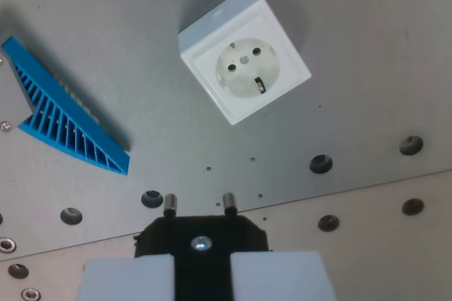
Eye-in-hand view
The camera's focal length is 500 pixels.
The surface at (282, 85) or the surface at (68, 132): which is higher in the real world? It's the surface at (282, 85).
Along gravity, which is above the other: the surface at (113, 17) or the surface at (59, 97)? The surface at (59, 97) is higher.
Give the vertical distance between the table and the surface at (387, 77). It's 0.0 cm up.
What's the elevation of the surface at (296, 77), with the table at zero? It's 4.8 cm up.
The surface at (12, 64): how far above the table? Its height is 3.2 cm.
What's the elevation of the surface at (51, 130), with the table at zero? Its height is 2.8 cm.
